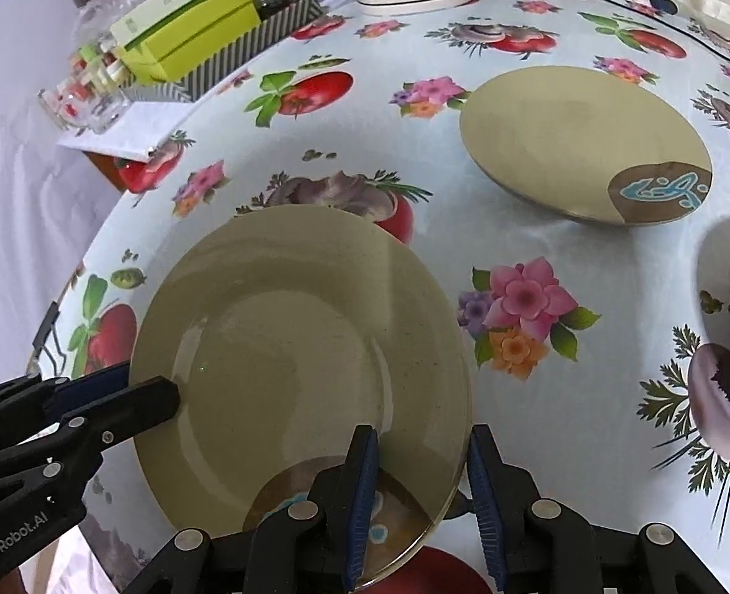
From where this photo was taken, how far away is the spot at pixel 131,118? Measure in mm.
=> 449mm
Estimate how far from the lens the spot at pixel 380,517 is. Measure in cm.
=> 11.0cm
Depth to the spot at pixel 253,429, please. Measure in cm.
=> 14.2cm
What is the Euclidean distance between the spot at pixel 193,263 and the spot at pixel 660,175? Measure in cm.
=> 23.4cm
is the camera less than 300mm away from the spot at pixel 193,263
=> Yes
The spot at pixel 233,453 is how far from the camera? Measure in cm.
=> 14.1cm
